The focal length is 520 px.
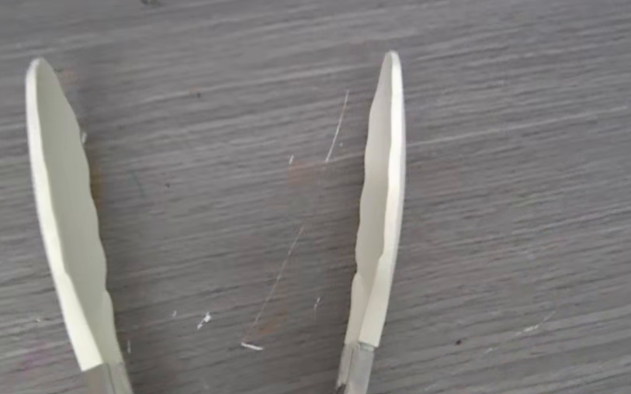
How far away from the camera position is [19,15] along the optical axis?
20.2 cm

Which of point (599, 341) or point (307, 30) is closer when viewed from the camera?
point (599, 341)

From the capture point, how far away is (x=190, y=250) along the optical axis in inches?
7.03

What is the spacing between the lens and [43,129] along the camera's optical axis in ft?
0.53

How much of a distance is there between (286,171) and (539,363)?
0.365 ft

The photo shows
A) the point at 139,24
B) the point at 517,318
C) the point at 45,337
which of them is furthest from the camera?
the point at 139,24

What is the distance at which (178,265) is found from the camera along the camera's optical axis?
0.578 ft

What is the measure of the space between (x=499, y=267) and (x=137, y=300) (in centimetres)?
12.8

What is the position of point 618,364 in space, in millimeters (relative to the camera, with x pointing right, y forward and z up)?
(109, 183, -57)

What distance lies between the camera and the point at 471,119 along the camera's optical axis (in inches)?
8.28

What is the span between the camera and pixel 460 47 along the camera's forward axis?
0.22 meters

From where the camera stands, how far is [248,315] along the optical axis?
0.17 m

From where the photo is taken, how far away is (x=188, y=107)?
197 mm

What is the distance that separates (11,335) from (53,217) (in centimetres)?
4.5

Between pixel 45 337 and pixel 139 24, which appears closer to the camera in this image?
pixel 45 337

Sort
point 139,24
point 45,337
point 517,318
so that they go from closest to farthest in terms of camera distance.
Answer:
1. point 45,337
2. point 517,318
3. point 139,24

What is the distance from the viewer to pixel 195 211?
0.603 feet

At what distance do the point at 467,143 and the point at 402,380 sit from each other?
0.289 ft

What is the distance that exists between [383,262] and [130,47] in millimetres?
120

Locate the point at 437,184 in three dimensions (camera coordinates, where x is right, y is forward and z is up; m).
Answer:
(0.045, 0.199, 0.003)

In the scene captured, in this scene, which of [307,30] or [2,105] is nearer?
[2,105]

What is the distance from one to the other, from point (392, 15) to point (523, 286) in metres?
0.11

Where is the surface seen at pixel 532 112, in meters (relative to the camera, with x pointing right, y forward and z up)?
(0.084, 0.215, 0.029)
